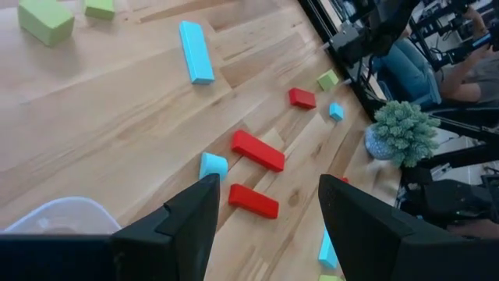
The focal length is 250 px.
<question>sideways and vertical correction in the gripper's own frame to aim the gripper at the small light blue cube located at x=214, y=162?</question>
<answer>5.7 centimeters left / 7.4 centimeters down</answer>
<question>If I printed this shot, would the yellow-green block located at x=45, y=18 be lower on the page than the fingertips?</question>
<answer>no</answer>
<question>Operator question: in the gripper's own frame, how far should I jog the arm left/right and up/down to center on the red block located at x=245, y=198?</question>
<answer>1.9 centimeters left / 12.4 centimeters down</answer>
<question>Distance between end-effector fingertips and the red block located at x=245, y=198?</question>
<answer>approximately 22.4 centimeters</answer>
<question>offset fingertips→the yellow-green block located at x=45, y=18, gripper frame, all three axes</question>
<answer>19.9 centimeters left / 8.4 centimeters up / 15.7 centimeters forward</answer>
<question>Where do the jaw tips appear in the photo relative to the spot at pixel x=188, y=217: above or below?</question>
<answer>above</answer>
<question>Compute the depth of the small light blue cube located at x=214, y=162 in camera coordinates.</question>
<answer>approximately 31.3 centimeters</answer>
